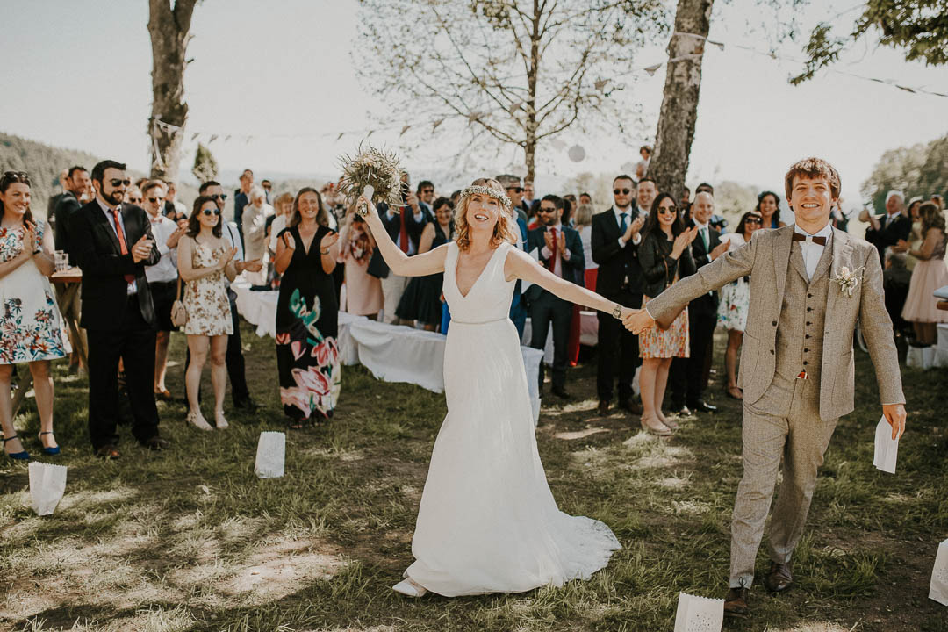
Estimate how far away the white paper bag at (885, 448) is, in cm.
312.9
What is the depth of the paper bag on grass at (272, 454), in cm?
496.9
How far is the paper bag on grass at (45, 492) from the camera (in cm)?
425.4
